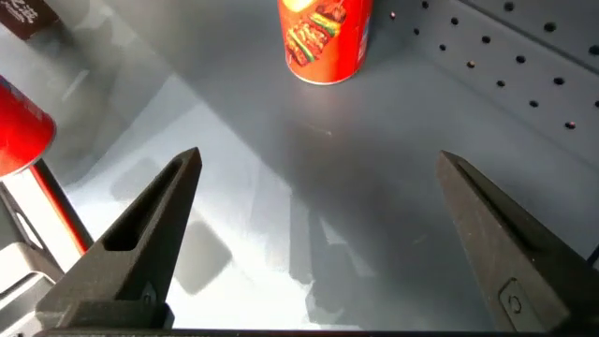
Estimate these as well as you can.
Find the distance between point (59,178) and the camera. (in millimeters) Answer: 249 mm.
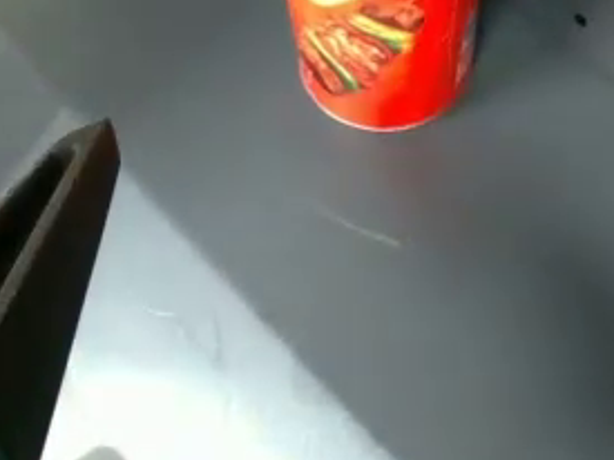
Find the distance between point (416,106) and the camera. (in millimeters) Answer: 261 mm.
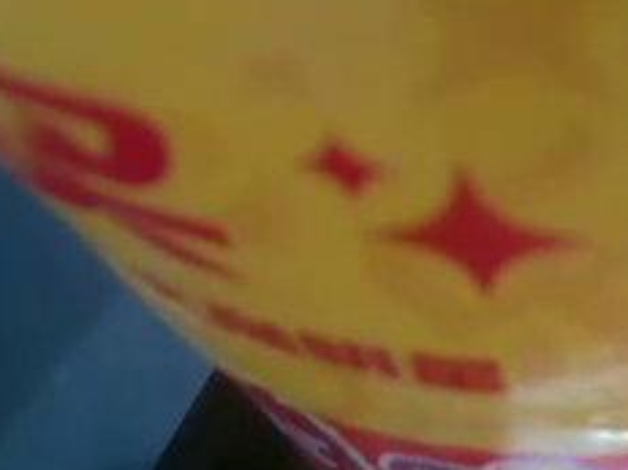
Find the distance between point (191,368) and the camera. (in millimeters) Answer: 237 mm.
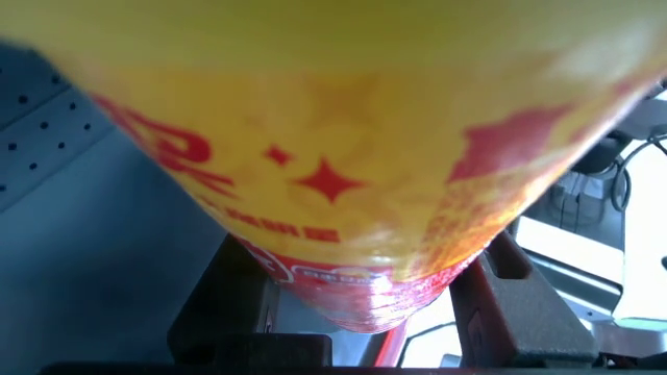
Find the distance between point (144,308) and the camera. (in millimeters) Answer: 226 mm.
